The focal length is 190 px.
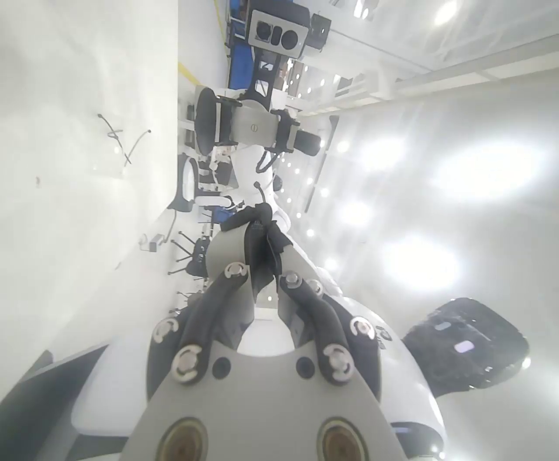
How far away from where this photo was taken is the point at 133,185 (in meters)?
0.433

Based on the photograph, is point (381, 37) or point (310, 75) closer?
point (381, 37)

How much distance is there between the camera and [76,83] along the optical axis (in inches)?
9.94

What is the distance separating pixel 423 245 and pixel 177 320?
439.4 cm

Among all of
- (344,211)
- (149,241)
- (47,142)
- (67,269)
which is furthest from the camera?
(344,211)

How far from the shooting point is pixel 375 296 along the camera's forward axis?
159.62 inches

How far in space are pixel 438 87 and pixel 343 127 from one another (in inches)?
82.01

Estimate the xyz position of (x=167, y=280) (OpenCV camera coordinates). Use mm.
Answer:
(-1671, 850, 3213)

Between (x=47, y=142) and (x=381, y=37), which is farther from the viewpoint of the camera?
(x=381, y=37)

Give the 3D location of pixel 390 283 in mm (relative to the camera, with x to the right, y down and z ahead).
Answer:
(2397, 1068, 3846)

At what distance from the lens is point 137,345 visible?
0.366 m

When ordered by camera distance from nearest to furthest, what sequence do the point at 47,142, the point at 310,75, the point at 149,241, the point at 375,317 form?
the point at 47,142, the point at 375,317, the point at 149,241, the point at 310,75

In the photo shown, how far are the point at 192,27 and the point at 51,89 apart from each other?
3.627 m

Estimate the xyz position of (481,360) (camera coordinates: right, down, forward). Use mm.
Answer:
(443, 273, 405)

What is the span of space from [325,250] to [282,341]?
5232 millimetres

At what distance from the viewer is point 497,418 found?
241.9 centimetres

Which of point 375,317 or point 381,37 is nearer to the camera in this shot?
point 375,317

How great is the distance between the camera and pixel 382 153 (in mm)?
4336

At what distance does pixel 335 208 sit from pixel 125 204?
17.547 ft

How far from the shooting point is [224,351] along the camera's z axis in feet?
0.203

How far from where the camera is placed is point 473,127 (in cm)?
311.7

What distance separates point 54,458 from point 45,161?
0.404m

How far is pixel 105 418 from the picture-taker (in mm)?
276
